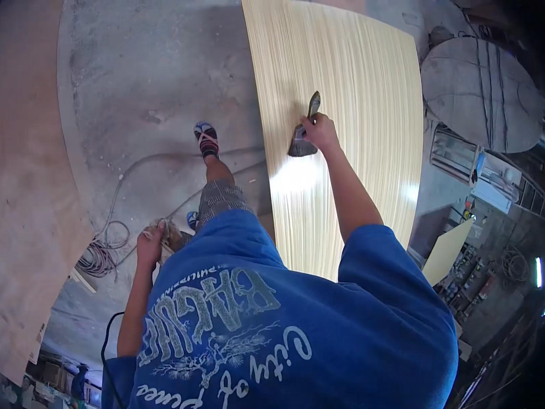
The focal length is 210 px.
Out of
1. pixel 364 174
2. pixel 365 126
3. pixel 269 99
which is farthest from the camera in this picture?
pixel 364 174

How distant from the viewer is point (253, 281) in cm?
27.9

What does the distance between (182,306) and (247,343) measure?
0.111m

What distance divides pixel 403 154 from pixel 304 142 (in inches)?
21.64

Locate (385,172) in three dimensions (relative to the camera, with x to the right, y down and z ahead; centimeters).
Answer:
(48.5, -13.6, 78.8)

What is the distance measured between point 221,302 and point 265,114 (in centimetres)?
49.3

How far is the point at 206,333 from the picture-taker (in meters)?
0.189

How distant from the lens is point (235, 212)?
543 millimetres

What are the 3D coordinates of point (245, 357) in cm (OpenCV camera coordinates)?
(-2.2, 14.7, 16.1)

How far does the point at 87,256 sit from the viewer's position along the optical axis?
1138 mm

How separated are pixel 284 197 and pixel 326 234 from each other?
0.249 metres

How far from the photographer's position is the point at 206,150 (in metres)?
1.096

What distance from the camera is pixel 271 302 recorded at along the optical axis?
0.236m

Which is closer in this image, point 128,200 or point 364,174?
point 364,174

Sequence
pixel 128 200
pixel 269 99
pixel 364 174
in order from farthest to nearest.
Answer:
pixel 128 200, pixel 364 174, pixel 269 99

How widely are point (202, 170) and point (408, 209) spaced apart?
3.909 ft

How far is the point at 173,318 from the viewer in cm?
21.9

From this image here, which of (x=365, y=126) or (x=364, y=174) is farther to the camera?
(x=364, y=174)

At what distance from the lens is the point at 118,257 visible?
123.2cm

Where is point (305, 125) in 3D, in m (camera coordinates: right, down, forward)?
(0.089, -0.201, 0.505)

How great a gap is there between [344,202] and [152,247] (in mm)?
457

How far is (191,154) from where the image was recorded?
43.92 inches
